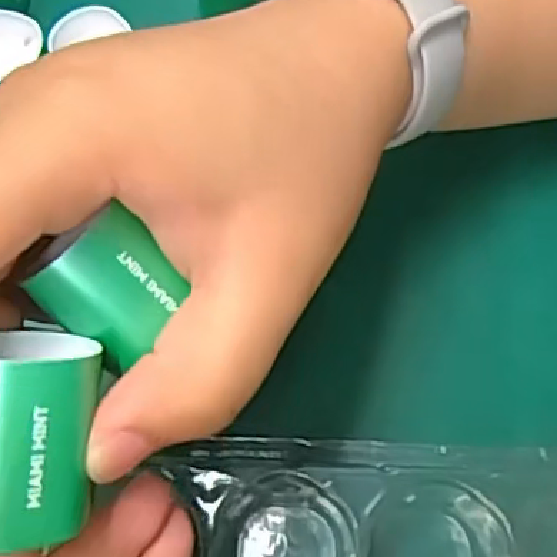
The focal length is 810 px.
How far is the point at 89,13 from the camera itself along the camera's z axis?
27.2 cm

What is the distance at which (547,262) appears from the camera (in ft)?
0.91

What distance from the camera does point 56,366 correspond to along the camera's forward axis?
0.15m

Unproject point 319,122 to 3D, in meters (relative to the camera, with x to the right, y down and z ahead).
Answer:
(0.009, -0.033, 0.168)

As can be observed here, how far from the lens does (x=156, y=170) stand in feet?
0.51

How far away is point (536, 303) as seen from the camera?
27.4cm

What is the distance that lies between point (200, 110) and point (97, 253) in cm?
3.8

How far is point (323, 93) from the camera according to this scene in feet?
0.56

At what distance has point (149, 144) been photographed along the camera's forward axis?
0.501 ft

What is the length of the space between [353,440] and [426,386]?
3.0 centimetres

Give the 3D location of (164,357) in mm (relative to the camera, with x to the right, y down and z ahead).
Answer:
(-22, 15, 162)

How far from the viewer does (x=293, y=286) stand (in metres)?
0.17

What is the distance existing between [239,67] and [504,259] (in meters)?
0.15

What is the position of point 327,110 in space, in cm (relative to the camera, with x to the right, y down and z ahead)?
(1.1, -3.6, 17.0)

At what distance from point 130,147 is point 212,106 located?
0.02m

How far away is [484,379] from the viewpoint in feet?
0.88
